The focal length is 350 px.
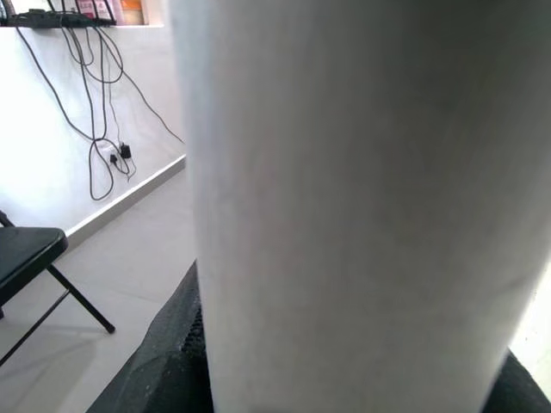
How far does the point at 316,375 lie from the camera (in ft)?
0.20

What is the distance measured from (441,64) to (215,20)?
0.03 metres

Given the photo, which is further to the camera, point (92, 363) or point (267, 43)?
point (92, 363)

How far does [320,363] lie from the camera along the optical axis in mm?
61

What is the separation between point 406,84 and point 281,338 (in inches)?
1.77

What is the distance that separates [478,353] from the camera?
2.40 inches

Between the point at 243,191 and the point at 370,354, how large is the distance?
36 millimetres

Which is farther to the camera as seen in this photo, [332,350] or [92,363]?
[92,363]

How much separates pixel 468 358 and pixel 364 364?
18 millimetres

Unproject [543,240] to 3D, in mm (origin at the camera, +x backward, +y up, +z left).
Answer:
(-57, -6, -44)

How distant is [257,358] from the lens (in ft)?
0.21

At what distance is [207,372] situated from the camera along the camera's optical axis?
67 mm

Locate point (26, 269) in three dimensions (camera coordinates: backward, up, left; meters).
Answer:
(-0.792, -0.152, 0.560)

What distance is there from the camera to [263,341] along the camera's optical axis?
0.203 ft

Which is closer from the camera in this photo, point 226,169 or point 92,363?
point 226,169

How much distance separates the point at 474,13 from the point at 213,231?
4.8 cm

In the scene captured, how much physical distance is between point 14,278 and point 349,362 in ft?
3.05

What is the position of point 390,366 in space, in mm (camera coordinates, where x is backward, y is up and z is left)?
(-61, -29, -20)

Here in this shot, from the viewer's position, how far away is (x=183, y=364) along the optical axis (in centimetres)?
6.2

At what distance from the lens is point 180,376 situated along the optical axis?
0.06m

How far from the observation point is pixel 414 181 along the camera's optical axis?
49mm
